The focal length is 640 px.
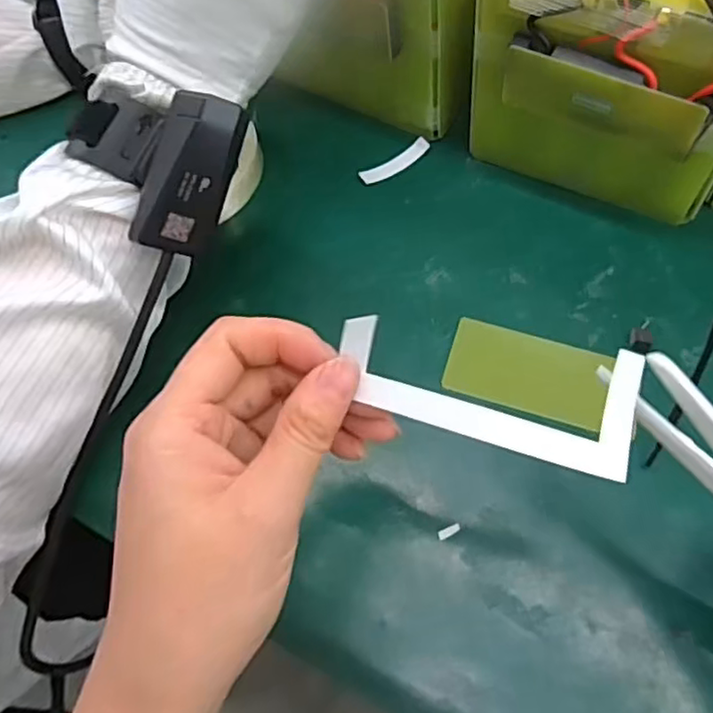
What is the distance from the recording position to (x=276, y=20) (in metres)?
0.290

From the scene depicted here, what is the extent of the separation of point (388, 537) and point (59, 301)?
174 mm

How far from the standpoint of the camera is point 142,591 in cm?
20.3

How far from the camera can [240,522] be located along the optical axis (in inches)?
7.86

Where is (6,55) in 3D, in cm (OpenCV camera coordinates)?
(-21.7, -19.2, 40.3)

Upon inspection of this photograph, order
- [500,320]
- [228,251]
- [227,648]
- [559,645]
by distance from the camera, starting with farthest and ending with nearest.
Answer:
[228,251], [500,320], [559,645], [227,648]

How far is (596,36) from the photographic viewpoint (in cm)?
25.1

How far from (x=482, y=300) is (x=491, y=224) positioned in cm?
5.0

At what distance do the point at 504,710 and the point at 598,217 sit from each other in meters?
0.243

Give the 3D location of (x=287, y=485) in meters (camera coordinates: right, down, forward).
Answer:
(-0.018, 0.034, 0.206)

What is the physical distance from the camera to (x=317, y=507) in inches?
12.45

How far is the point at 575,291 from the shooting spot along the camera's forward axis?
342 mm

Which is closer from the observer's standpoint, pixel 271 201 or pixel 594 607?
pixel 594 607

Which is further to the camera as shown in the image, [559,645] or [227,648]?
[559,645]

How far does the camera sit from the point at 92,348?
305mm

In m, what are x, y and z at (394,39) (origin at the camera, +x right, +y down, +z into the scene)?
(0.020, -0.175, 0.323)

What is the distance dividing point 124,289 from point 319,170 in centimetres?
14.4

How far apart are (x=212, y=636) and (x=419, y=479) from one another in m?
0.135

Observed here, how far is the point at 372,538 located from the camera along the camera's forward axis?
312mm

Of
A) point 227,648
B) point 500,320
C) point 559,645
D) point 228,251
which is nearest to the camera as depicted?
point 227,648

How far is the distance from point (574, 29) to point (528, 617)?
10.14 inches

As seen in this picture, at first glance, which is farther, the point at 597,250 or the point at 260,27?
the point at 597,250

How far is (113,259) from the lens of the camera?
30.2cm
